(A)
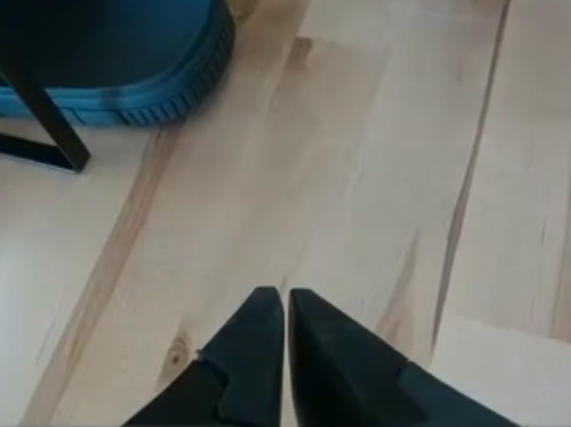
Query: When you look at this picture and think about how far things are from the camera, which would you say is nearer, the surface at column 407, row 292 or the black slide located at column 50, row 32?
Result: surface at column 407, row 292
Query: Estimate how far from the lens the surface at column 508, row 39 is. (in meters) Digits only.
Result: 0.258
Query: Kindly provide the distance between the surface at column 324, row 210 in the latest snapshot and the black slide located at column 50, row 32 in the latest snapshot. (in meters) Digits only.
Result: 0.158
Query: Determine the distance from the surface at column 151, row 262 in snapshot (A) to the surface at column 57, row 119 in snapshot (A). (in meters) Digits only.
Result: 0.070
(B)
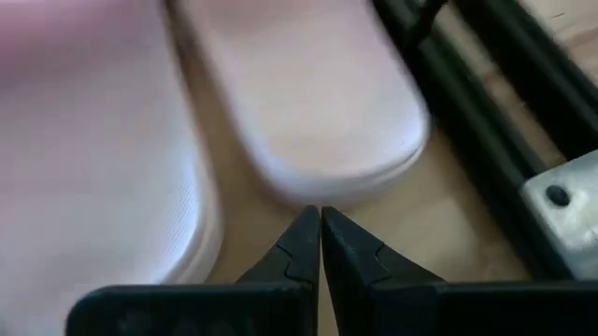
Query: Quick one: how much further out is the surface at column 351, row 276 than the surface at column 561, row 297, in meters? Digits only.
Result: 0.035
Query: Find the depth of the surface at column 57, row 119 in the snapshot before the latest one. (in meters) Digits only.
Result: 0.226
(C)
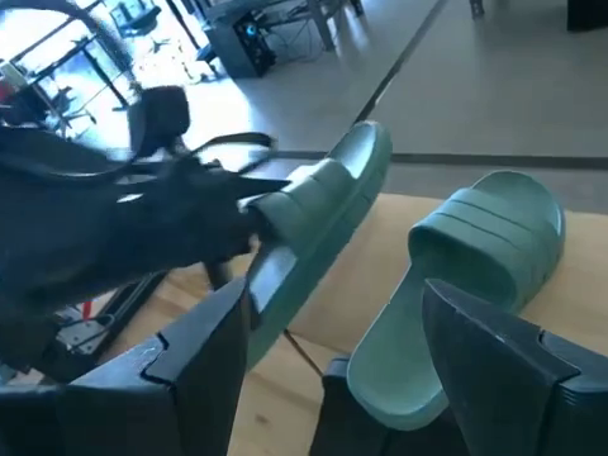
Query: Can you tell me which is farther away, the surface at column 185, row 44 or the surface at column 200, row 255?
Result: surface at column 185, row 44
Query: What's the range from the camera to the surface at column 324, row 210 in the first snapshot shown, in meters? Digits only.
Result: 0.233
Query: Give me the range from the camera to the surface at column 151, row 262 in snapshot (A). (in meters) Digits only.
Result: 0.232
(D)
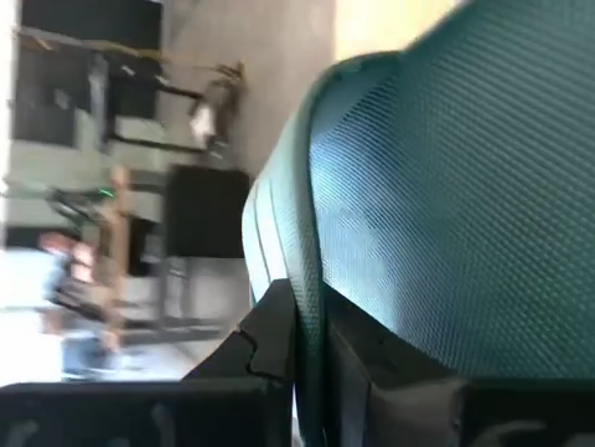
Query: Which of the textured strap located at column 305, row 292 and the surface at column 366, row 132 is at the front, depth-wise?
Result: textured strap located at column 305, row 292
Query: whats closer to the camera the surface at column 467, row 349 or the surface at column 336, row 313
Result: surface at column 336, row 313
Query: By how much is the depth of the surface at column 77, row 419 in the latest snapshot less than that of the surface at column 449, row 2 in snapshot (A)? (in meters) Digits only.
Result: 0.240
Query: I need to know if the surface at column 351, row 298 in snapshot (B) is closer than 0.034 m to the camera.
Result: No.
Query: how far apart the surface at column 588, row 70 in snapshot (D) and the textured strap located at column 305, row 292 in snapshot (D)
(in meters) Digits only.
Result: 0.106
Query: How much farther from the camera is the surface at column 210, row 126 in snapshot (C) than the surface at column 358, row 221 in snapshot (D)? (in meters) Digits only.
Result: 3.271
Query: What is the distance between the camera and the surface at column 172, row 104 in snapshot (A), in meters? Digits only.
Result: 0.250
